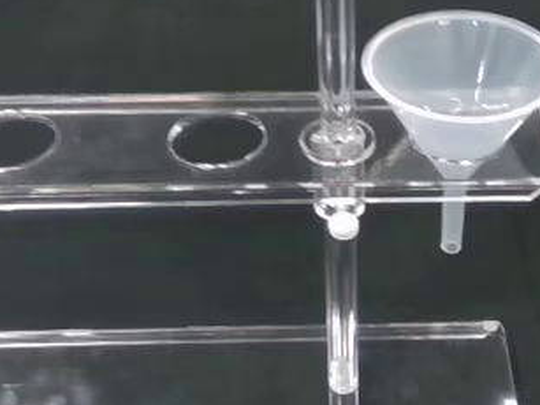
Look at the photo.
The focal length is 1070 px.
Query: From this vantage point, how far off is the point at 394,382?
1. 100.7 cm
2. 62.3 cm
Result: 2. 62.3 cm
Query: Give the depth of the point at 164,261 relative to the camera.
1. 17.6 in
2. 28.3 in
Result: 2. 28.3 in
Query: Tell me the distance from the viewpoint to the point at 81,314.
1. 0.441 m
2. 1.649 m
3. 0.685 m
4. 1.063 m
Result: 3. 0.685 m
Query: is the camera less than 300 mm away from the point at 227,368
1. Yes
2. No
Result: 2. No
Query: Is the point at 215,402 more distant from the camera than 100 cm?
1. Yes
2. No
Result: 2. No
